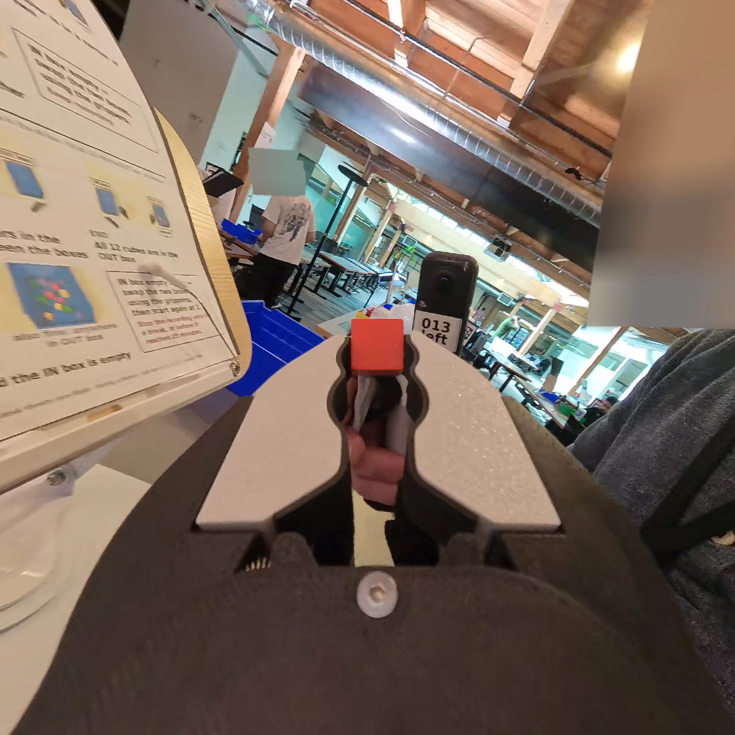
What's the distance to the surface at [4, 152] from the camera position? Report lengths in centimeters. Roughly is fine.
17 cm
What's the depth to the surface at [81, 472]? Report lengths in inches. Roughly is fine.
12 in
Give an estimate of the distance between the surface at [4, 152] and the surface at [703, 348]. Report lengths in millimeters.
522 mm
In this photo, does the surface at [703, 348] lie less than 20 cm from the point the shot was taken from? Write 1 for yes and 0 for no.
0
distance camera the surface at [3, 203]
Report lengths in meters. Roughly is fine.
0.16 m
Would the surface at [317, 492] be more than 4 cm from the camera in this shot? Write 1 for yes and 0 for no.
1
